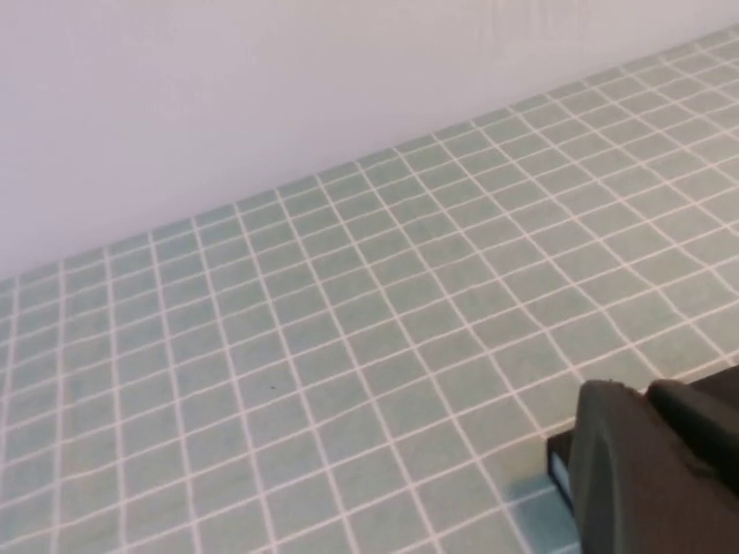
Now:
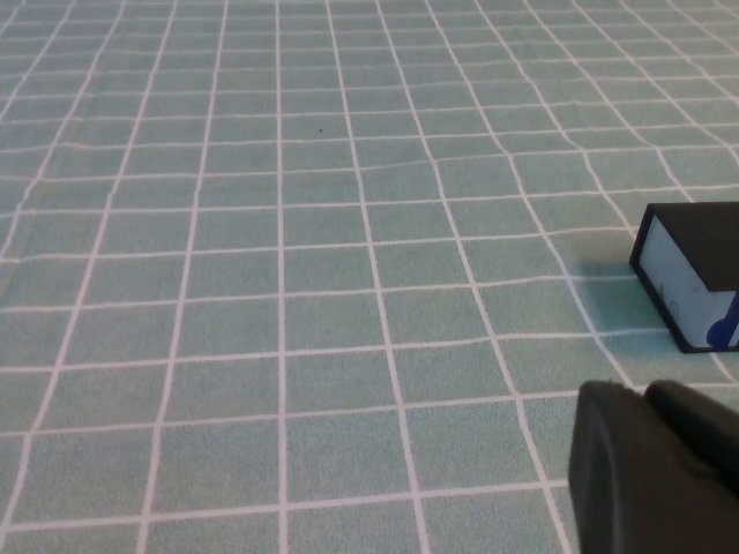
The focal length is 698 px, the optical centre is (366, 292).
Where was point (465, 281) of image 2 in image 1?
[427, 534]
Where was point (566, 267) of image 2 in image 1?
[499, 493]
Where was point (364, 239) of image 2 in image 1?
[338, 510]
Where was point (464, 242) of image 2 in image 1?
[417, 489]
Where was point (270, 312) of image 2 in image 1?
out of view
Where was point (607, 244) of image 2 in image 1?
[527, 454]
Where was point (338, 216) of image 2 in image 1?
[311, 489]
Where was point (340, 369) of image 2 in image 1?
out of view
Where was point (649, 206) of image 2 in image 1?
[546, 440]
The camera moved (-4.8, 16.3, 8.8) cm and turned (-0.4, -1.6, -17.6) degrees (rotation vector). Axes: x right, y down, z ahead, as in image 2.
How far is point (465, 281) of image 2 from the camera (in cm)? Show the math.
Match in image 1: (427, 534)
Lens distortion: small
With the camera's turn undone = (427, 534) rotated by (0.4, 1.6, 17.6) degrees = (371, 539)
Shift in y = 539 - 281 = 258 px
Pixels from centre = 539 - 292 = 247 px
Depth = (focal length × move down - pixels from centre × move ahead) / shift = (698 × 16.3 - 247 × 8.8) / 258 = (11377.4 - 2173.6) / 258 = 9203.8 / 258 = 35.7 cm
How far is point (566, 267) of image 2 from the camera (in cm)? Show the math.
Match in image 1: (499, 493)
Lens distortion: small
With the camera's turn undone = (499, 493) rotated by (0.4, 1.6, 17.6) degrees = (452, 523)
Shift in y = 523 - 267 = 256 px
Pixels from centre = 523 - 292 = 231 px
Depth = (focal length × move down - pixels from centre × move ahead) / shift = (698 × 16.3 - 231 × 8.8) / 256 = (11377.4 - 2032.8) / 256 = 9344.6 / 256 = 36.5 cm
